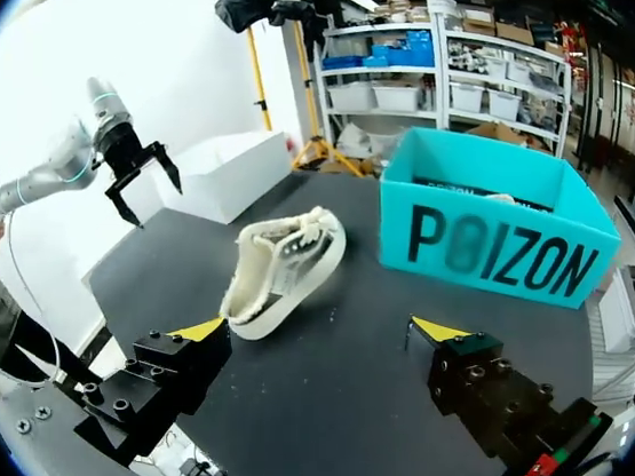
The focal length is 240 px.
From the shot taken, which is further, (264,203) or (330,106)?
(330,106)

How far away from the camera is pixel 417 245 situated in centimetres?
32.7

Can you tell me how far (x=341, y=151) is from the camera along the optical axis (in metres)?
2.555

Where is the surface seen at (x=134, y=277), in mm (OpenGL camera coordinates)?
(-460, -99, -474)

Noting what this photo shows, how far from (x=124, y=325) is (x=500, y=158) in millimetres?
877

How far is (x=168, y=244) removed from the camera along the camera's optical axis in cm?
55.5

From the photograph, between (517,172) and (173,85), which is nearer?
(517,172)

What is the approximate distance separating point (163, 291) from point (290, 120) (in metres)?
2.328

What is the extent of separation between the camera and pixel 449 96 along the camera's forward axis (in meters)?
1.568

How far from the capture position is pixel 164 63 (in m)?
1.116

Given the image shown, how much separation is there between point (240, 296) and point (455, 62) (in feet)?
7.153

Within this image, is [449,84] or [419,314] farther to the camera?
[449,84]

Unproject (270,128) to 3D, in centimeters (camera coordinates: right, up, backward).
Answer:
(-34.0, 78.8, -159.8)

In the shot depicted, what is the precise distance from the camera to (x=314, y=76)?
2049 millimetres

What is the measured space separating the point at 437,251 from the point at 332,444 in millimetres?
286

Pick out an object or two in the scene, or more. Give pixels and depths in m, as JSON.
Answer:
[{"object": "box", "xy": [490, 248], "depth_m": 0.263}, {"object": "sneaker", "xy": [278, 269], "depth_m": 0.317}]

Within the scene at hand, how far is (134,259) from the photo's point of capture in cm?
53.4

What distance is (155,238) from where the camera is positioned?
59.5 cm
